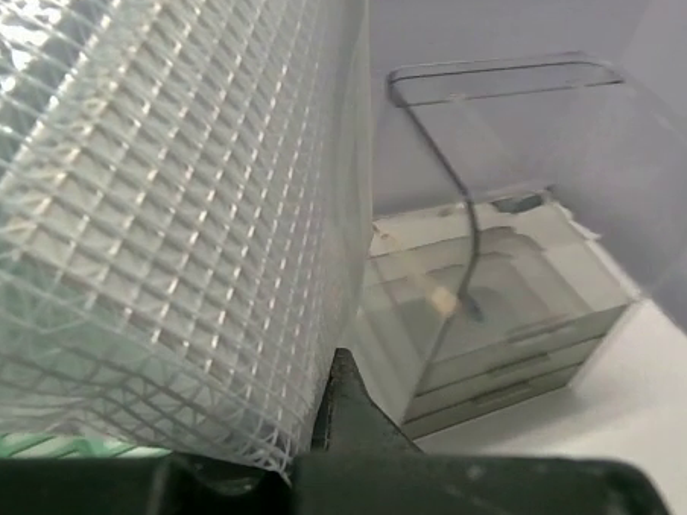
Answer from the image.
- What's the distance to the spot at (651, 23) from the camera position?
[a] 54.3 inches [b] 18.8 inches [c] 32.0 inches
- [c] 32.0 inches
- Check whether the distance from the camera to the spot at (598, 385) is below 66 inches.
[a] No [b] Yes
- [b] Yes
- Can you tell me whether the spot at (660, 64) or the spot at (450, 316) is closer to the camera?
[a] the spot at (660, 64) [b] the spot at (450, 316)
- [b] the spot at (450, 316)
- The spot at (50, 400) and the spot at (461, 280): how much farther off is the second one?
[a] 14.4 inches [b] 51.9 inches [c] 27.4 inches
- [a] 14.4 inches
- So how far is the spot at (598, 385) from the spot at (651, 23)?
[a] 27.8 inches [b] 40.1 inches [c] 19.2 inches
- [c] 19.2 inches
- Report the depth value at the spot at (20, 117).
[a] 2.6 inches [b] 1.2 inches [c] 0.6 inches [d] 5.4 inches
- [a] 2.6 inches
